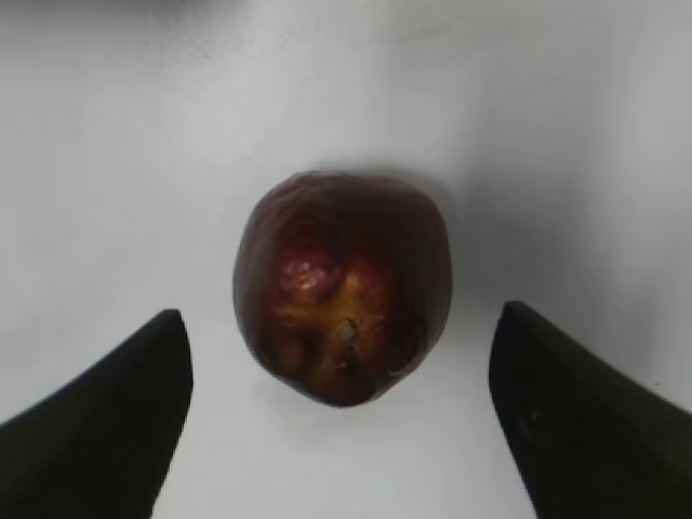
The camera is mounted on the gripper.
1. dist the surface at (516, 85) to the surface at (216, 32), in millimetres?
102 millimetres.
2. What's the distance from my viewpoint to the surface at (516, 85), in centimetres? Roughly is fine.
18 centimetres.
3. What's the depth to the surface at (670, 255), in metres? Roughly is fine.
0.20 metres.
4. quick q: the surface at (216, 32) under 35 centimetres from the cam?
Yes.
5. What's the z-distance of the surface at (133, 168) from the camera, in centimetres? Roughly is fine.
19 centimetres.
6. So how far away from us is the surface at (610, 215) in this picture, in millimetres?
193 millimetres.
